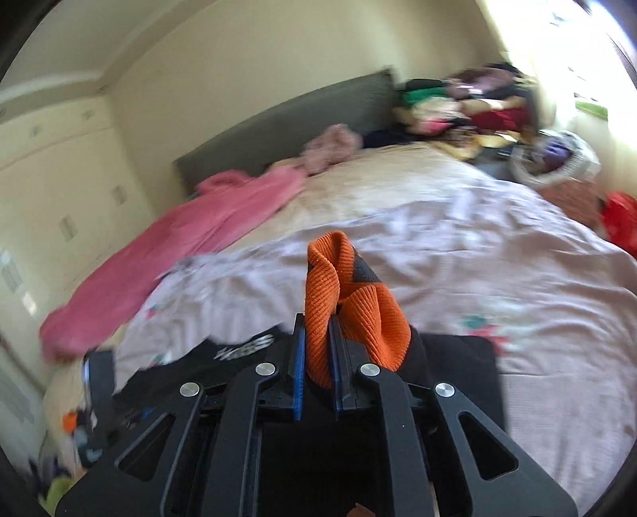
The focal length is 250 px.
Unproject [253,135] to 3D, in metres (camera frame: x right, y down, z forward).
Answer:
(-0.533, -1.065, 1.826)

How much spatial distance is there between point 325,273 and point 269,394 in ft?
0.216

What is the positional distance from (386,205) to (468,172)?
33.0 cm

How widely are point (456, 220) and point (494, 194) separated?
140 millimetres

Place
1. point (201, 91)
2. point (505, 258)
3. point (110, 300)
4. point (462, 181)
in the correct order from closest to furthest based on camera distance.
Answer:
1. point (505, 258)
2. point (462, 181)
3. point (110, 300)
4. point (201, 91)

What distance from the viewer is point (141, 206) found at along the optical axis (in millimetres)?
2273

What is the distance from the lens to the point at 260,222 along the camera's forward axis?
974mm

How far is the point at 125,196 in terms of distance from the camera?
80.49 inches

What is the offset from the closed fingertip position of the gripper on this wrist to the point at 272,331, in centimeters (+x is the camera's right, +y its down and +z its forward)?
(-6.5, 6.7, 21.4)

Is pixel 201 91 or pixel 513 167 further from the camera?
pixel 201 91

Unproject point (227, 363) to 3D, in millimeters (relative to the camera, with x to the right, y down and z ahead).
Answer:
(-129, 149, 317)

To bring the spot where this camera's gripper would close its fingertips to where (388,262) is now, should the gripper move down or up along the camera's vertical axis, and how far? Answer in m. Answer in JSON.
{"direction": "up", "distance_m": 0.035}

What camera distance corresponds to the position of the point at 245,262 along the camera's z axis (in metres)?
0.608

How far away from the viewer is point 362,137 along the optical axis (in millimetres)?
1644

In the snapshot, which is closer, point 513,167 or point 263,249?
point 263,249

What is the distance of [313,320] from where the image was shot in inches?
4.03

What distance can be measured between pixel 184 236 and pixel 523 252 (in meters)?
1.022

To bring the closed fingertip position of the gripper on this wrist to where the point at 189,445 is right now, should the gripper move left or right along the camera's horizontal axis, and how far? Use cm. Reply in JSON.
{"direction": "left", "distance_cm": 3.3}

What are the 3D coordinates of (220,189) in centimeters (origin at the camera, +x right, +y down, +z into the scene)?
(-52.7, -39.0, 122.5)

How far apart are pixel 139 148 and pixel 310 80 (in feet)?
6.678

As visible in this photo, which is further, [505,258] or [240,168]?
[240,168]

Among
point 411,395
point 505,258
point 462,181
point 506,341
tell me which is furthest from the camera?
point 462,181

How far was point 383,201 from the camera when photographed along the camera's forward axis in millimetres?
689

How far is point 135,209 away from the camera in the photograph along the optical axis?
219.0 cm

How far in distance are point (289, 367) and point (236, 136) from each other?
7.237ft

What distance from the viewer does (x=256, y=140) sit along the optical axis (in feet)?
6.031

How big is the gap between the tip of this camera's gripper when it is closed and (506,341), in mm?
216
